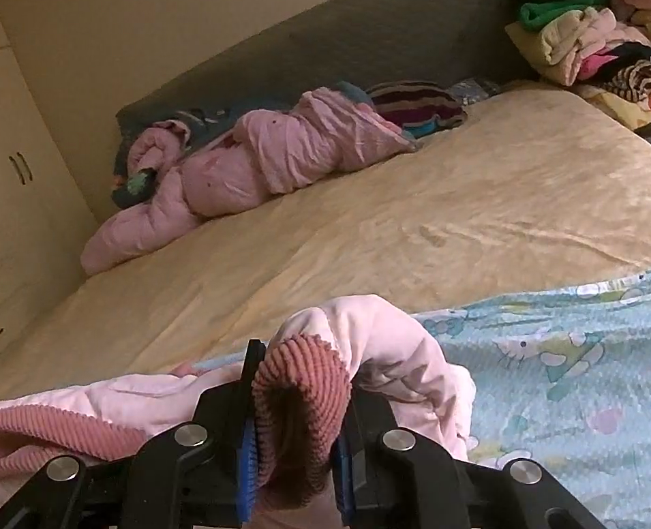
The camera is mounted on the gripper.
**Question:** Is the surface at (69, 345) further back in the scene than the surface at (1, 46)? Return JSON.
**Answer:** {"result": false}

**Question:** Along the viewing direction, how far away is the surface at (176, 103), in meters? Round it. Return JSON.
**Answer:** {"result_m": 1.9}

**Question:** Report the point-to-point distance between the surface at (69, 345) and the surface at (281, 52). (in meters) Round it. Return JSON.
**Answer:** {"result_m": 1.5}

**Question:** distance camera the surface at (281, 52)
(in meters) Round it. Return JSON.
**Answer:** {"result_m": 1.7}

**Question:** For the log: distance between the surface at (319, 97) and the surface at (1, 46), in meters? Round it. Return JSON.
**Answer:** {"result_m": 2.5}

